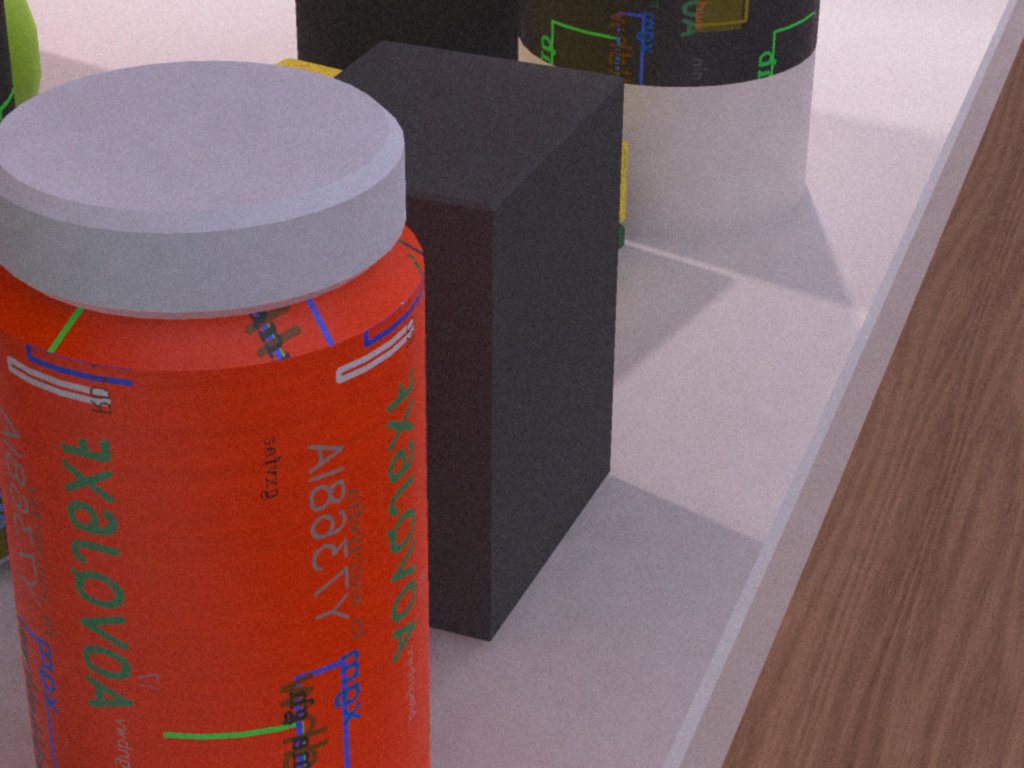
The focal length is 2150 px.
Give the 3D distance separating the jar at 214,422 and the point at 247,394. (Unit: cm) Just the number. 0.6
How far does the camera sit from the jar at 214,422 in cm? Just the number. 27.5
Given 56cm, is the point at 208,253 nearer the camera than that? Yes.
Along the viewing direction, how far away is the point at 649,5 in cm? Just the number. 50.5
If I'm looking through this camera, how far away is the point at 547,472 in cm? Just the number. 39.6
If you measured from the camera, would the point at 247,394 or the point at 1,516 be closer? point at 247,394
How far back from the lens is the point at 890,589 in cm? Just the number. 182.5
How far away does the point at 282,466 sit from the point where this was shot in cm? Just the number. 28.1
